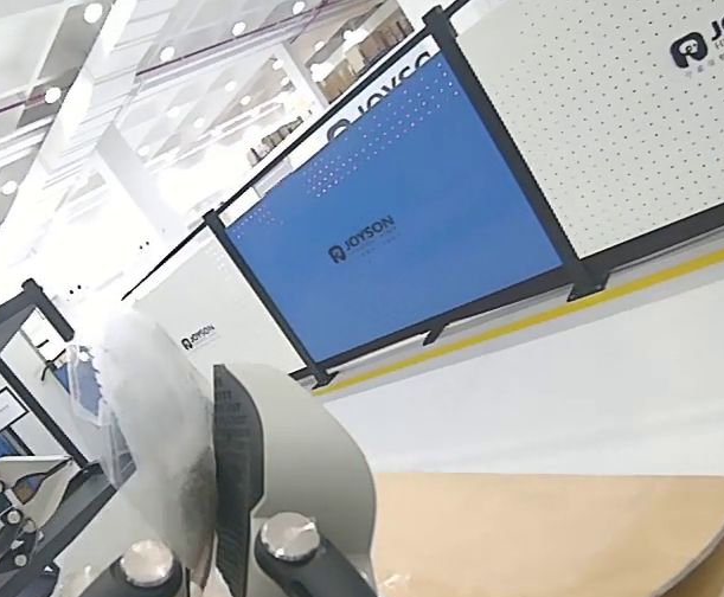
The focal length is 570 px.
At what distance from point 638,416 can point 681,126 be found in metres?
1.04

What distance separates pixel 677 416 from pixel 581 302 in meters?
0.92

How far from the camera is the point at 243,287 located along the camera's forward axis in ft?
10.11

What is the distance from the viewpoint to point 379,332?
116.55 inches

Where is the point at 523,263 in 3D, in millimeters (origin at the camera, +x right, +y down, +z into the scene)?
(635, -113, 2556)

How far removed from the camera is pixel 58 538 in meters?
0.81

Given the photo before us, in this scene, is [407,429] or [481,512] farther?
[407,429]

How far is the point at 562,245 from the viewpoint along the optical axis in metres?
2.45

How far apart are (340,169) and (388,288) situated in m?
0.59

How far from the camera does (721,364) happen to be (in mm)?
1599

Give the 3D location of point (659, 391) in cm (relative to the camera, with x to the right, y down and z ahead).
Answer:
(75.5, 25.5, 163.3)

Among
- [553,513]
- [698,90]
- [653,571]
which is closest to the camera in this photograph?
[653,571]

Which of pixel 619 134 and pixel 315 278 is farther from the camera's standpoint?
pixel 315 278

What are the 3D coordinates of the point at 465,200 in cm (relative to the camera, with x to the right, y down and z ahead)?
(39.6, -36.6, 252.1)

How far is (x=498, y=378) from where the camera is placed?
7.180ft

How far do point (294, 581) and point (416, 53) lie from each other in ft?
7.98

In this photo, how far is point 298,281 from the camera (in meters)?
2.98

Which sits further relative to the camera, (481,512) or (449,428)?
(449,428)

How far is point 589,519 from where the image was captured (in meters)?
0.23

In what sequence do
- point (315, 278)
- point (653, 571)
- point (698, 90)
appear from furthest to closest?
point (315, 278)
point (698, 90)
point (653, 571)

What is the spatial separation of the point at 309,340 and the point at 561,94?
1623 millimetres

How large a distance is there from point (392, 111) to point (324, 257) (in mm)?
751

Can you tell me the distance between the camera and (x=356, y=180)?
2.63 m
